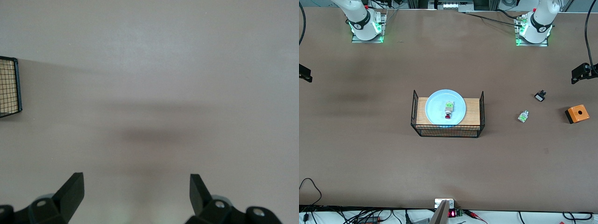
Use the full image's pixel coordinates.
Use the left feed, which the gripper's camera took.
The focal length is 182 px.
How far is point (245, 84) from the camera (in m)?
0.540
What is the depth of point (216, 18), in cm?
50.0
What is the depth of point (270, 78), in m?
0.537
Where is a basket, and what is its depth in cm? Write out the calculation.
Pixel: (9, 87)
Opposite edges: (11, 57), (11, 114)
Apparent span = 114 - 57 = 57 px
Real span ≈ 16.2 cm
Distance = focal length × real span / apparent span = 182 × 16.2 / 57 = 51.7 cm
